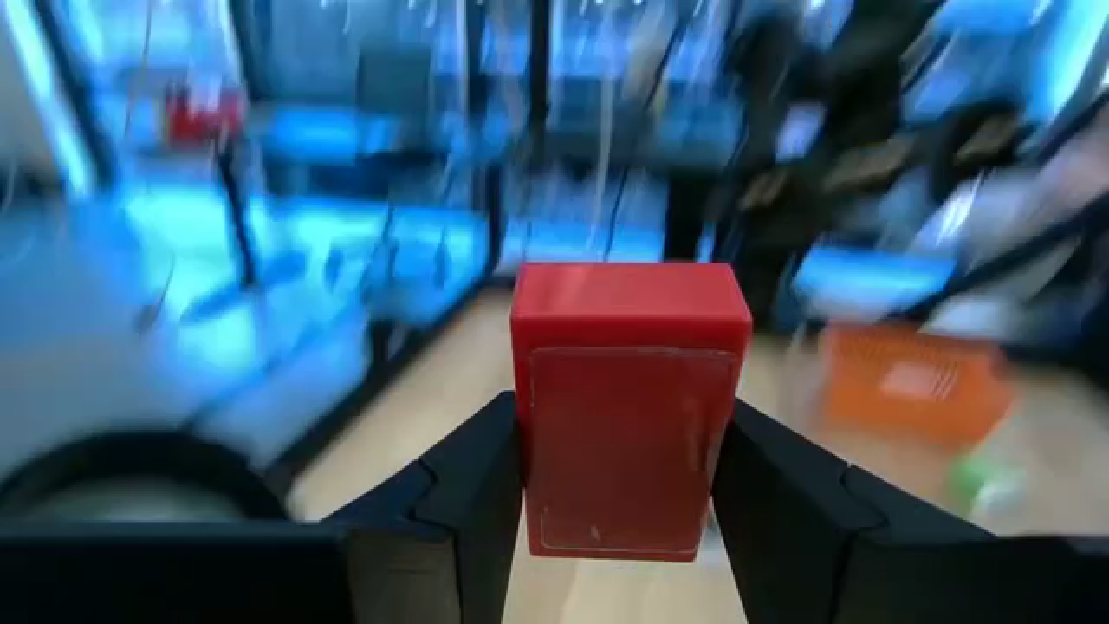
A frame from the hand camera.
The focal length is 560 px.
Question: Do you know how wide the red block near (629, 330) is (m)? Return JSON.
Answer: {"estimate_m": 0.034}

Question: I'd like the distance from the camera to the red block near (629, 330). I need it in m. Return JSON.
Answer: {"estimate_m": 0.083}

